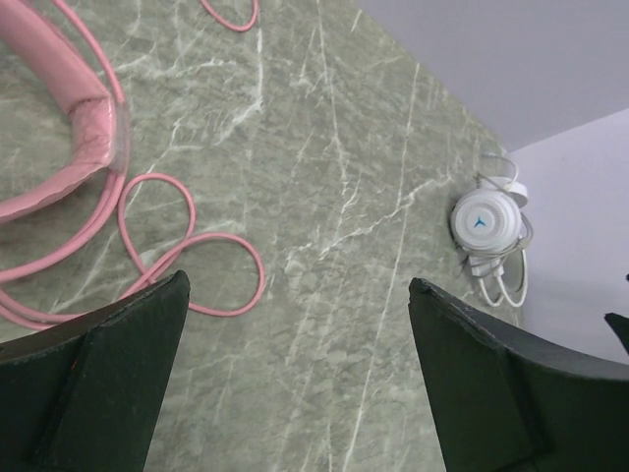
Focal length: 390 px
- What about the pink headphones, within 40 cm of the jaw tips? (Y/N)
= Y.
